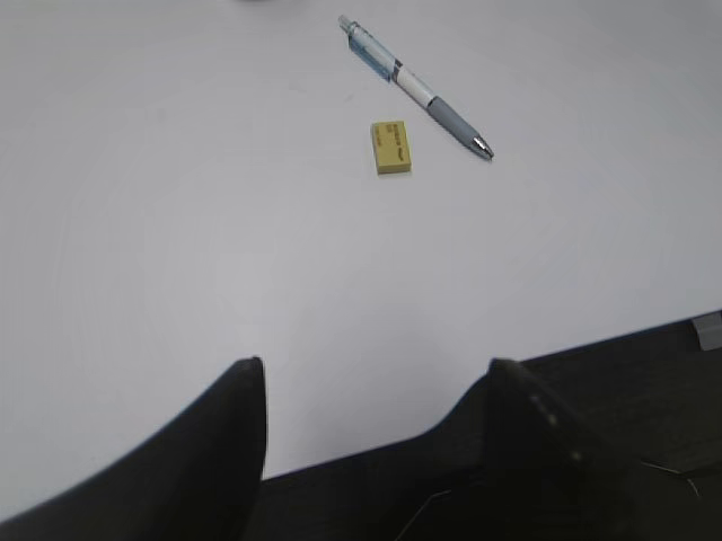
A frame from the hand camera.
(1) What does the arm have to do, in the gripper's frame, to bring its fingertips to the small yellow eraser seen at 392,152 in meters?
Solution: 0.016 meters right, 0.004 meters up, 0.250 meters forward.
(2) What move in the gripper's own frame would carry the fingertips to the blue-and-grey pen seen at 362,42 in meters?
Solution: 0.003 meters left, 0.069 meters up, 0.311 meters forward.
